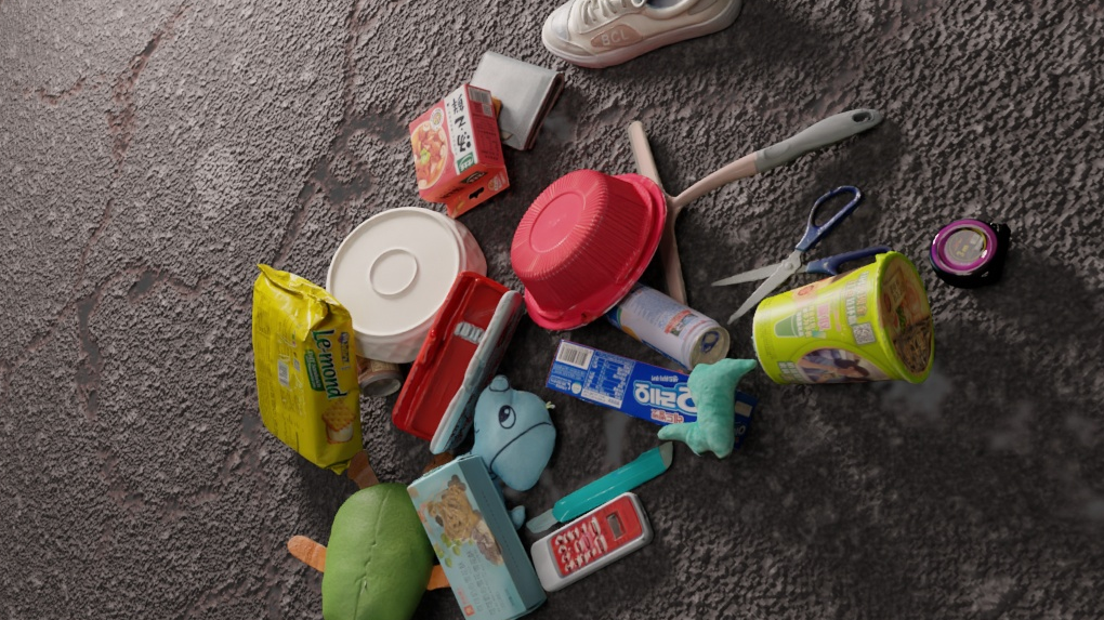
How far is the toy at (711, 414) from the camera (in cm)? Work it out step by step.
Endpoints: (725, 358), (698, 454)
Actual span ≈ 9.0 cm
Span in pixels = √((725 − 698)² + (454 − 358)²) = 100 px
Focal length ≈ 990 px
Distance = focal length × actual span ÷ span in pixels = 990 × 9.0 ÷ 100 = 89.1 cm
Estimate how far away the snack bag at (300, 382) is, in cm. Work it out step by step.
Endpoints: (298, 275), (314, 464)
Actual span ≈ 23.4 cm
Span in pixels = √((314 − 298)² + (464 − 275)²) = 190 px
Distance = focal length × actual span ÷ span in pixels = 990 × 23.4 ÷ 190 = 121.9 cm
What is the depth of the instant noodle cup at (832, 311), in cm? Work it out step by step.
Endpoints: (753, 317), (932, 317)
Actual span ≈ 15.5 cm
Span in pixels = 932 − 753 = 179 px
Distance = focal length × actual span ÷ span in pixels = 990 × 15.5 ÷ 179 = 85.7 cm
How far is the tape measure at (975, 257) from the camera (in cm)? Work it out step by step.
Endpoints: (929, 253), (1007, 253)
Actual span ≈ 6.5 cm
Span in pixels = 1007 − 929 = 78 px
Distance = focal length × actual span ÷ span in pixels = 990 × 6.5 ÷ 78 = 82.5 cm
